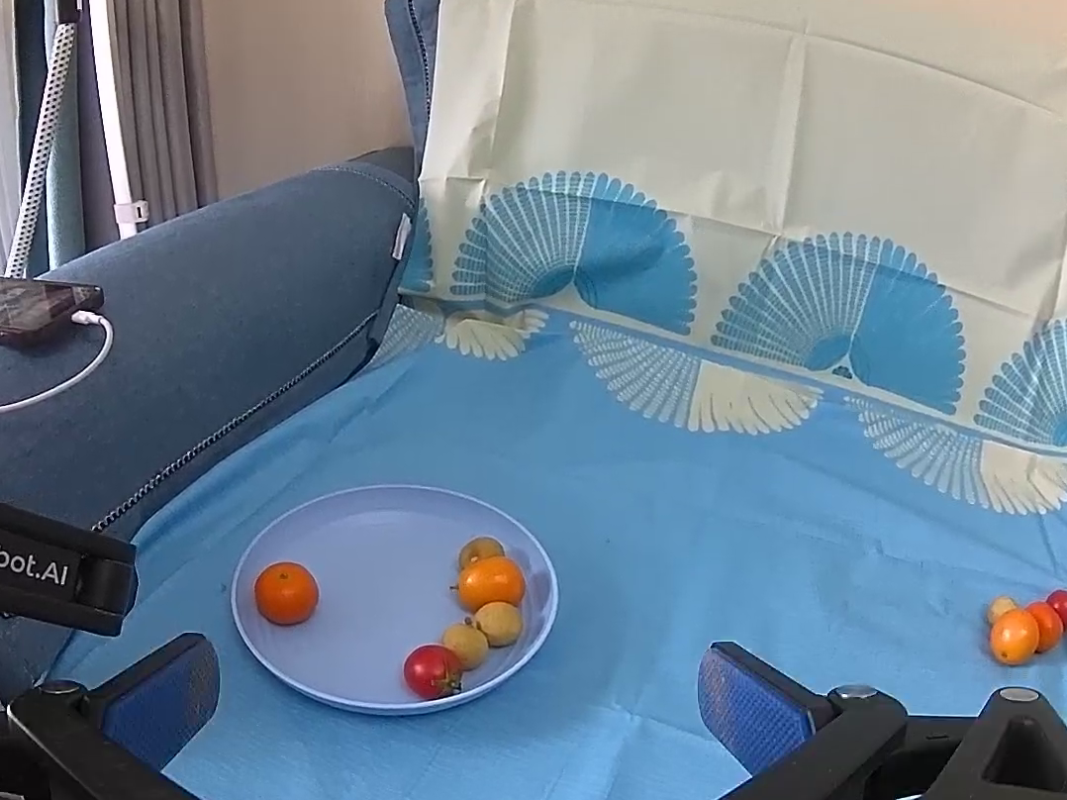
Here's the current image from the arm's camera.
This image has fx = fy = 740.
Question: Suppose I flip the picture like a mirror. Where does the black smartphone land relative to the red tomato at pixel [431, 670]: left or right?
Answer: right

Question: On a mirror-reversed display of this view, which side of the black smartphone would the small yellow fruit at pixel [497, 621] show up on, right or left?
Answer: left

Question: If the items were listed from top to bottom as they appear in the image, would the black smartphone come after the red tomato at pixel [431, 670]?
Answer: no

